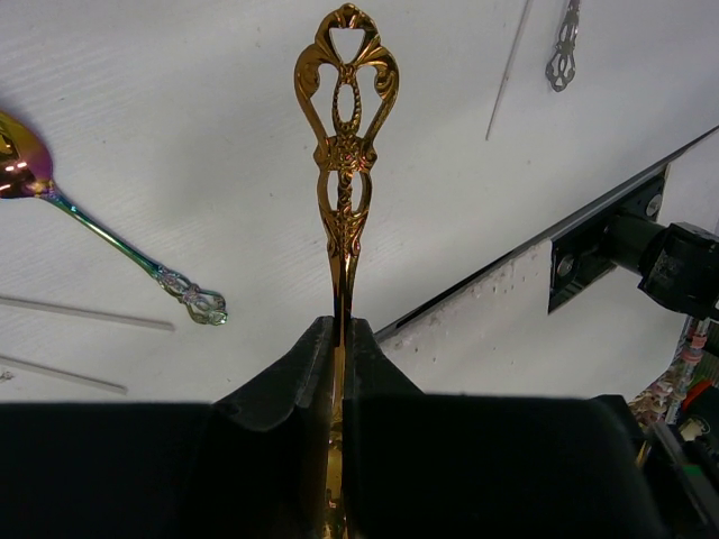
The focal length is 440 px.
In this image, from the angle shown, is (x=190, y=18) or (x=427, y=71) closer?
(x=190, y=18)

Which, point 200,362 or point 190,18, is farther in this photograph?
point 200,362

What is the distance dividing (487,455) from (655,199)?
0.658 meters

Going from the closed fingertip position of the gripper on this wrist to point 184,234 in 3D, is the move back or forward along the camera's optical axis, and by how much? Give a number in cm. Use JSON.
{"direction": "forward", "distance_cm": 13.1}

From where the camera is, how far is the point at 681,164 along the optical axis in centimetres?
56.5

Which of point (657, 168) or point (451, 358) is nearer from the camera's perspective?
point (451, 358)

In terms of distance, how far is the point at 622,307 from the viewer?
2.254 feet

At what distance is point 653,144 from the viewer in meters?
0.513

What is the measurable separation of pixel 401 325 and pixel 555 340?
30.0cm

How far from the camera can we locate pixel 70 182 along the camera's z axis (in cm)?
23.5

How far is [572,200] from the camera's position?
1.585 ft

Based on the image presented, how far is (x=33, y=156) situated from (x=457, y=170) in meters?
0.296

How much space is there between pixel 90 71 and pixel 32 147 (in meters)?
0.048

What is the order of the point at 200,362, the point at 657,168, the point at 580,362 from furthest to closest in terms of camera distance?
the point at 580,362
the point at 657,168
the point at 200,362

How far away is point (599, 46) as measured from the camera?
0.391m

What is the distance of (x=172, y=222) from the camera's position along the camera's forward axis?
0.895 feet

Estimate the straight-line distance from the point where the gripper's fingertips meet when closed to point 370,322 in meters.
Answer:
0.260

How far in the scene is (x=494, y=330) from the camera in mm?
521

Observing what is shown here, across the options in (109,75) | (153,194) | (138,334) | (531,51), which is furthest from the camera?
(531,51)

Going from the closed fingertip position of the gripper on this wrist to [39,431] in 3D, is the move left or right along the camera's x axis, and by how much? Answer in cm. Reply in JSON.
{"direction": "left", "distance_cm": 1.8}

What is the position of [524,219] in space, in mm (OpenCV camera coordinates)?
(175, -59, 453)

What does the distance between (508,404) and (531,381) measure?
0.671m

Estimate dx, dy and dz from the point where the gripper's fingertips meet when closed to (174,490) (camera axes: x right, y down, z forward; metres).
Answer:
(-0.011, 0.003, -0.110)

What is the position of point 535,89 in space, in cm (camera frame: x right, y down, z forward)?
(15.6, -16.1, 37.6)

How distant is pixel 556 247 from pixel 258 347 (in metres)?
0.351

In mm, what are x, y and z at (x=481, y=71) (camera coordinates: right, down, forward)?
(98, -159, 339)

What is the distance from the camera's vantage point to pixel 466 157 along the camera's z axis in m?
0.372
